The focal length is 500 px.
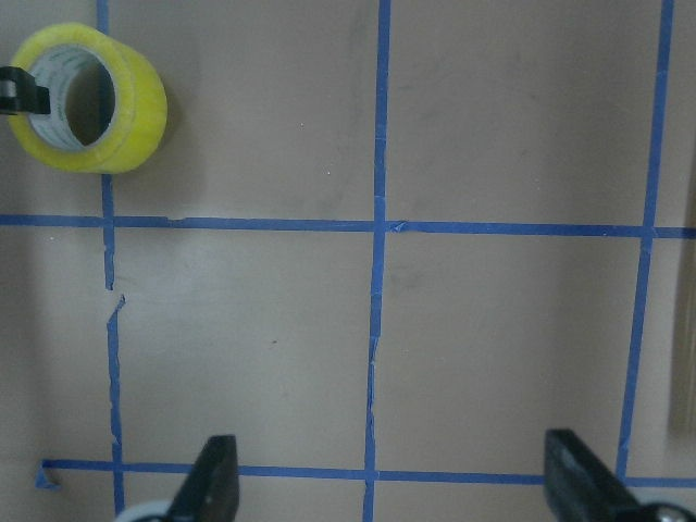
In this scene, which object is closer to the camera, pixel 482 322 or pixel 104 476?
pixel 482 322

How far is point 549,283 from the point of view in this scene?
45.5cm

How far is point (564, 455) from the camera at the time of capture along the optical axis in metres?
0.132

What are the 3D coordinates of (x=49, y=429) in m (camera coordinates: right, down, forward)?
(-0.297, 0.167, 0.486)

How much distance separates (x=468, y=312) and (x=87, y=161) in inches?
13.67

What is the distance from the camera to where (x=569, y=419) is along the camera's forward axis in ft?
1.550

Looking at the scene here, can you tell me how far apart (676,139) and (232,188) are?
15.43 inches

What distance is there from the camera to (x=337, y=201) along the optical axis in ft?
1.473

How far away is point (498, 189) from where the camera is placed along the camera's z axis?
0.444m

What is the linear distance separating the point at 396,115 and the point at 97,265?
0.304 m

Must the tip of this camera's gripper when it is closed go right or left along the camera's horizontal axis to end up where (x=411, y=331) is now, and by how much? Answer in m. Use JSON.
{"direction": "right", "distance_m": 0.042}

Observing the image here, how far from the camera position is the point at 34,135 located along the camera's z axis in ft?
1.311

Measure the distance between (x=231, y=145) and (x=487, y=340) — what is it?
292 millimetres

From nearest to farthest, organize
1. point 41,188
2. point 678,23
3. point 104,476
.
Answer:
point 678,23 < point 41,188 < point 104,476

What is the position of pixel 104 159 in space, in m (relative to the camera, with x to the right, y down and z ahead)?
(-0.201, -0.079, 0.403)

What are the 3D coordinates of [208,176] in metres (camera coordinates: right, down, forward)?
(-0.131, -0.073, 0.450)

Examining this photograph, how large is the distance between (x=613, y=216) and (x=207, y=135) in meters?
0.367

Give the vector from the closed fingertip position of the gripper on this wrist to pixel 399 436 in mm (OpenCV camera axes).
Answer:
(32, 110, 319)

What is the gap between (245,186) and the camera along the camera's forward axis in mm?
450

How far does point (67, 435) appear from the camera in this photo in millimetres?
487

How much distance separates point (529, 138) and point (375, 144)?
13.3 centimetres

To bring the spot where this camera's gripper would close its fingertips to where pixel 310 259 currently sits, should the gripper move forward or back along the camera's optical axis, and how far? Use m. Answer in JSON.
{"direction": "forward", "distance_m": 0.298}

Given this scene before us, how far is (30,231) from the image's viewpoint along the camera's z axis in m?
0.460

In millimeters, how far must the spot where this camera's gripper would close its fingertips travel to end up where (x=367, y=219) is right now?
306

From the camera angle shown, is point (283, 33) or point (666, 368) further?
point (666, 368)

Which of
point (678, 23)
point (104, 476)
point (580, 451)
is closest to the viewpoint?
point (580, 451)
